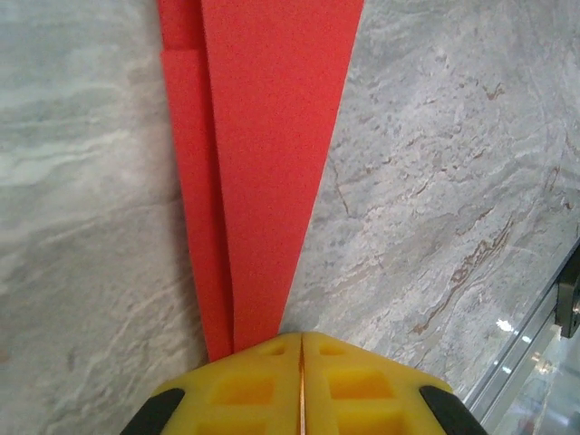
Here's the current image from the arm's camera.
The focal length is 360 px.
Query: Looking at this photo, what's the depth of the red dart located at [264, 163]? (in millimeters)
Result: 69 mm
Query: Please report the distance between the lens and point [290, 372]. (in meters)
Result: 0.069 m
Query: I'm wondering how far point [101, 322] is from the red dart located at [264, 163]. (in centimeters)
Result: 4.1 cm
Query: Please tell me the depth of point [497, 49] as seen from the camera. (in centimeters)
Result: 11.9 cm
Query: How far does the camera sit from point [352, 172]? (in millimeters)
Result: 91 mm
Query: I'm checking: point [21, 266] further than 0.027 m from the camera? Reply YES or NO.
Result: YES
